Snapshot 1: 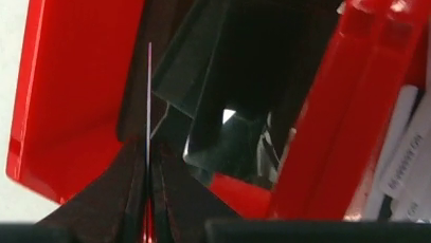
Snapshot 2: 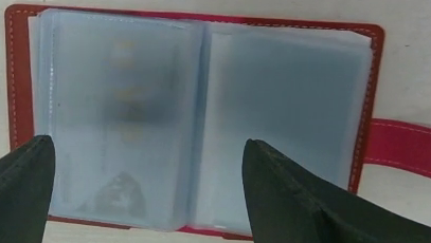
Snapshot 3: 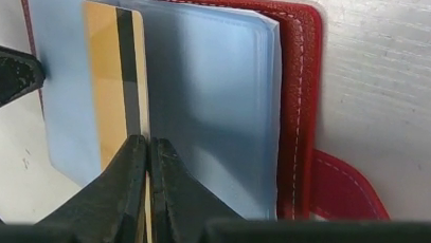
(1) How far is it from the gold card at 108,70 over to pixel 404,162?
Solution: 0.099 m.
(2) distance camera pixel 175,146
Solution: 0.167 m.
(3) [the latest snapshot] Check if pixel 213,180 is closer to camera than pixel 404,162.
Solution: No.
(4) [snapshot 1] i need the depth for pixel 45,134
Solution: 0.196 m.
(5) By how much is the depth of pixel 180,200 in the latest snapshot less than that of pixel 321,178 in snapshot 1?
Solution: 0.047 m.
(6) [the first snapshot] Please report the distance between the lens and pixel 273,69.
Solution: 0.208 m.
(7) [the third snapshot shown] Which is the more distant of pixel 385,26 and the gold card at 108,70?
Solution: The gold card at 108,70.
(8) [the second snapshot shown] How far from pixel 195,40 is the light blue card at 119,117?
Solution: 0.046 m.
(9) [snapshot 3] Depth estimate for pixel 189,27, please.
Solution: 0.141 m.
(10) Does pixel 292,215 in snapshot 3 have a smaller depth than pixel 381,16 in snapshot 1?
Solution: No.
